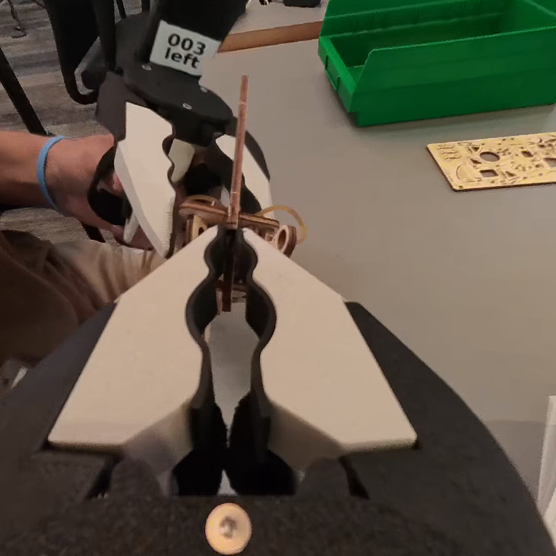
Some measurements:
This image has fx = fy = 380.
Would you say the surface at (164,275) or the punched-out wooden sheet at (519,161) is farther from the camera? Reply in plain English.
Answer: Between the surface at (164,275) and the punched-out wooden sheet at (519,161), the one lying at greater depth is the punched-out wooden sheet at (519,161).
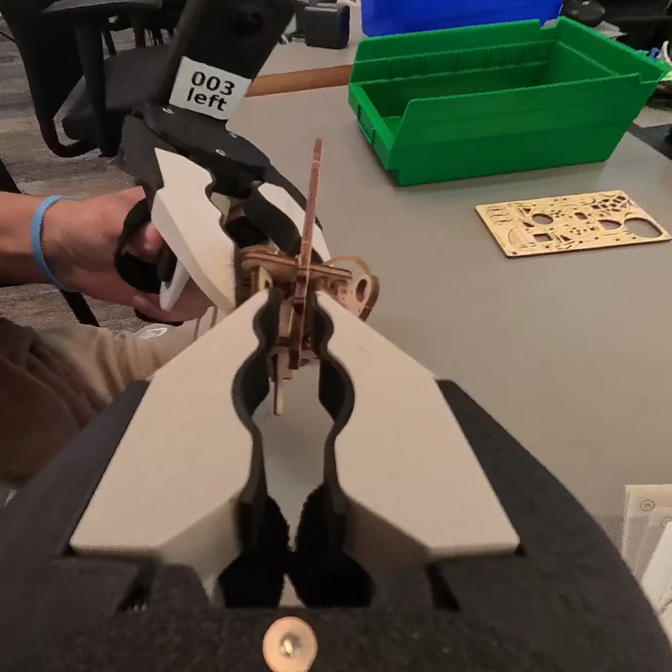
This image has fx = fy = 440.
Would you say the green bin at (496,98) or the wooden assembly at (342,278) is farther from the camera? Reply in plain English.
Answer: Between the green bin at (496,98) and the wooden assembly at (342,278), the one lying at greater depth is the green bin.
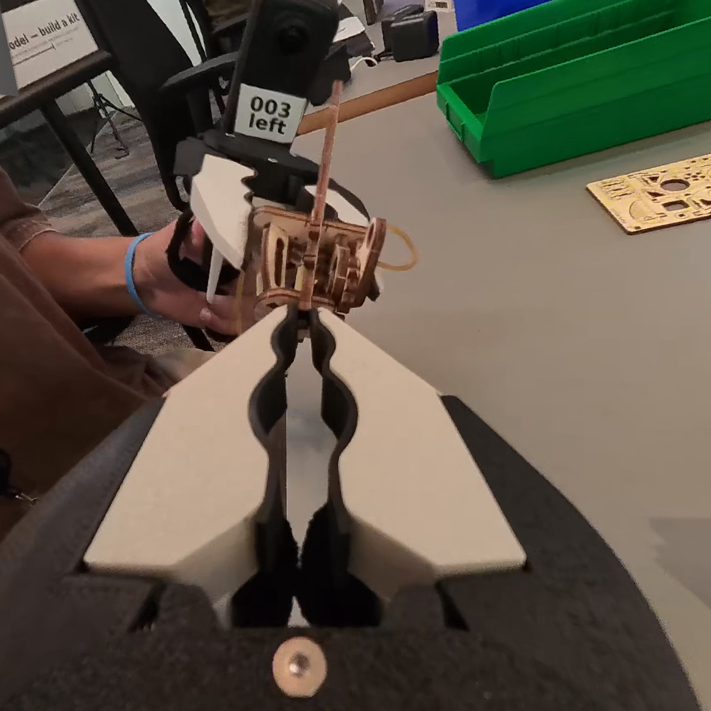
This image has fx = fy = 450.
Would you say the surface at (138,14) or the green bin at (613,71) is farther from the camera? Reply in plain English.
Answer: Between the surface at (138,14) and the green bin at (613,71), the one lying at greater depth is the surface at (138,14).
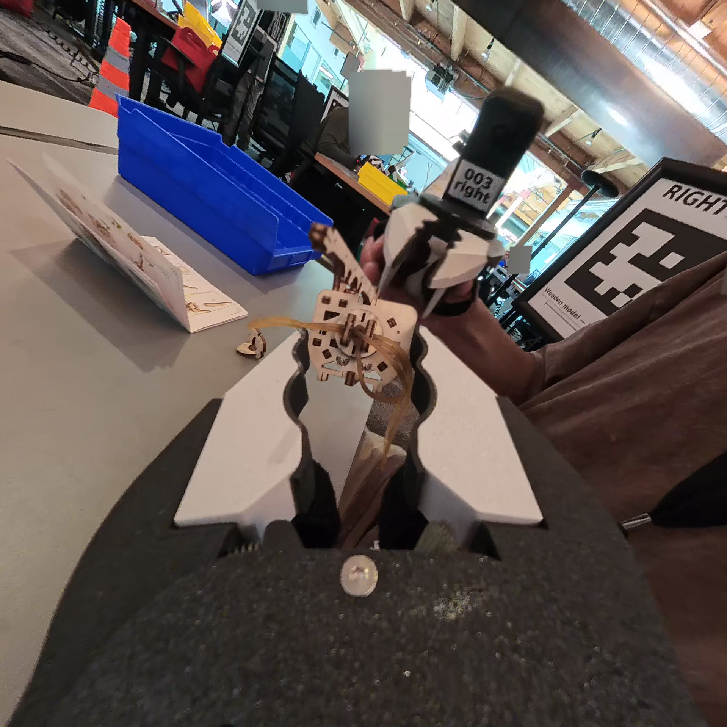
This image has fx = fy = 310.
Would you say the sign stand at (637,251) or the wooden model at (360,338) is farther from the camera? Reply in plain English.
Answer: Between the sign stand at (637,251) and the wooden model at (360,338), the one lying at greater depth is the sign stand.
